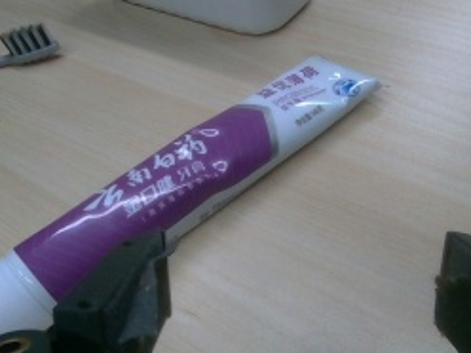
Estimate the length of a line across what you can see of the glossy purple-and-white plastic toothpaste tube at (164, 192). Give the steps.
Real size ≈ 3.1 cm
Edges: (144, 162), (189, 230)
Size in the image = √((189 - 144)² + (230 - 162)²) = 82 px
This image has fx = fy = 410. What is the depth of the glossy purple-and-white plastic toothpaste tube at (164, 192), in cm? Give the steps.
Distance from the camera = focal length · real size / size in the image = 410 · 3.1 / 82 = 15.5 cm
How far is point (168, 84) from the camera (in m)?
0.231
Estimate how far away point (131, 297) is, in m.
0.075
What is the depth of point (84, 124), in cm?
21.7
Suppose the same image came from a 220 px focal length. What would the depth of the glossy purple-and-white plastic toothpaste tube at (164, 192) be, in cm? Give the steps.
Distance from the camera = focal length · real size / size in the image = 220 · 3.1 / 82 = 8.3 cm
